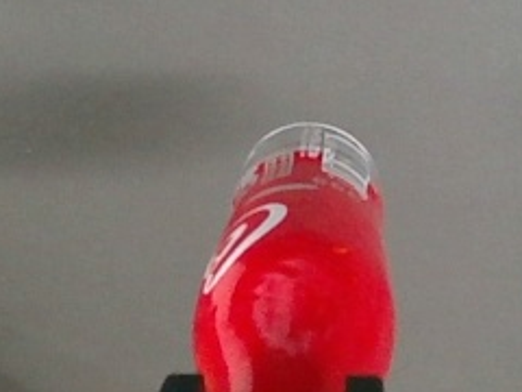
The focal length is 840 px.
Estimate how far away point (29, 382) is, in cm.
65.1
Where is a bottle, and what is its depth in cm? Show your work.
Position in the image: (296, 314)
Opposite edges: (201, 370), (386, 370)
Size in pixels = 386 − 201 = 185 px
Actual size ≈ 4.1 cm
Distance = focal length × actual size / size in pixels = 840 × 4.1 / 185 = 18.6 cm
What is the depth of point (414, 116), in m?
0.567
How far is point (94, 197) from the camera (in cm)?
58.6
